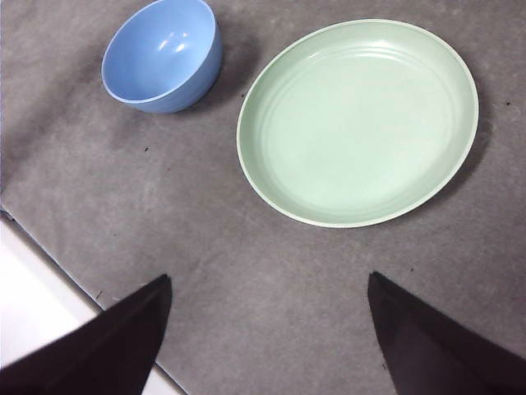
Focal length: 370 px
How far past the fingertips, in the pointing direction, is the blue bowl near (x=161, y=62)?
36.3 cm
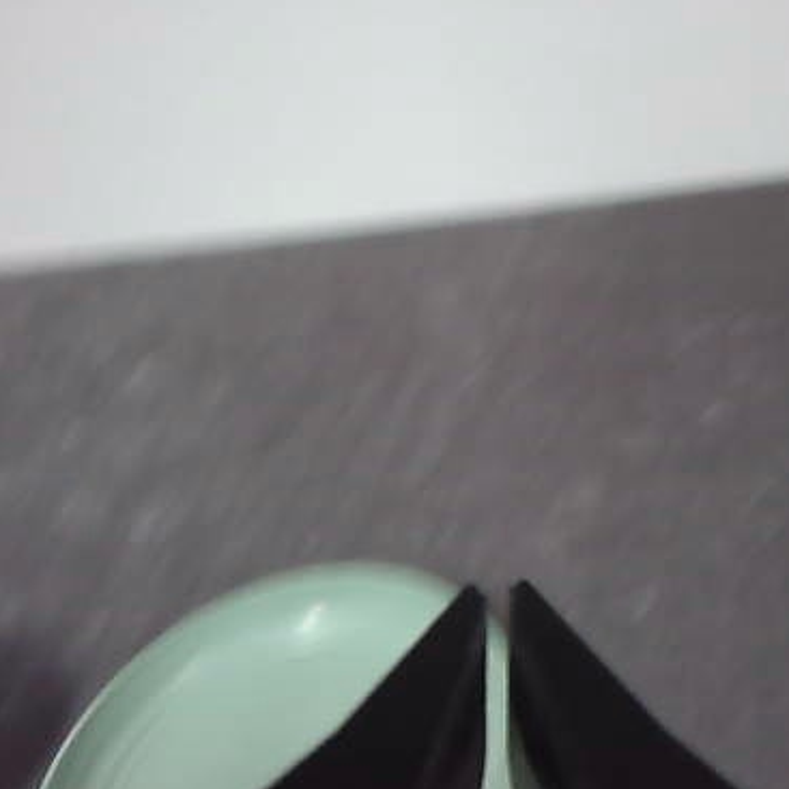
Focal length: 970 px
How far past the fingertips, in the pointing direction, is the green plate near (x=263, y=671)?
25.8 cm
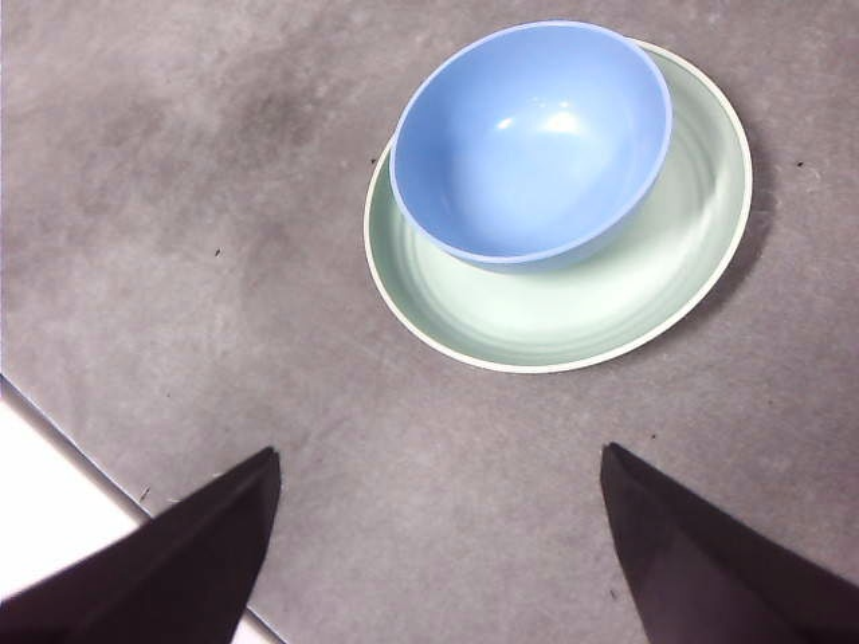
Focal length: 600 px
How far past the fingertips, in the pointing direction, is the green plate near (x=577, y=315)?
18.7 cm
